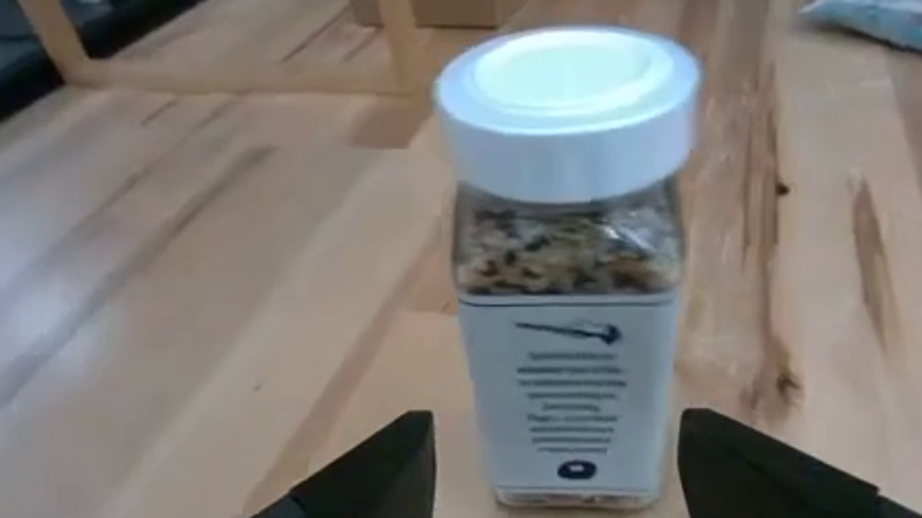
Looking at the picture, what's the actual width of the white cap? Round it. Write numbers in words.
four centimetres
